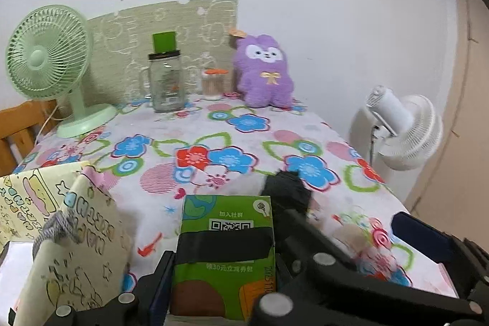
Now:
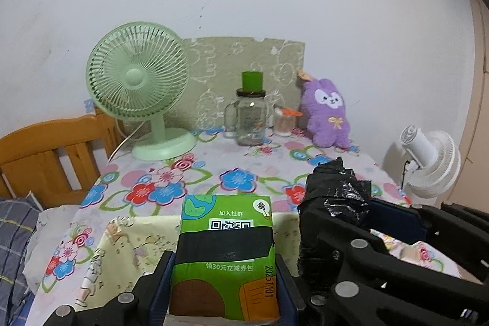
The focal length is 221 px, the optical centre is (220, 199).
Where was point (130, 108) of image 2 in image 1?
[39, 88]
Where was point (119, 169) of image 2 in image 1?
[40, 149]
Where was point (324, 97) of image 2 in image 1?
[257, 52]
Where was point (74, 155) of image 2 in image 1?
[20, 142]
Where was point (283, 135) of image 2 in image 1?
[211, 98]
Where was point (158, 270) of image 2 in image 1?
on the gripper
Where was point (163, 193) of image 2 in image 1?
hidden
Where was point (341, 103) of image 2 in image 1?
[280, 58]
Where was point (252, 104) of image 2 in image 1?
[163, 65]
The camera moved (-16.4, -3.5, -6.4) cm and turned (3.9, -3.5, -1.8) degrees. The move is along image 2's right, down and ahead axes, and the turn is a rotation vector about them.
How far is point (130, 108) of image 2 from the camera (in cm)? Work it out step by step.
Match in image 1: (39, 88)
Lens distortion: too large to triangulate
Depth: about 39.5 cm
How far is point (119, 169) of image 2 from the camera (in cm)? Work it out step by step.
Match in image 1: (40, 149)
Lens distortion: too large to triangulate
Depth: about 49.3 cm
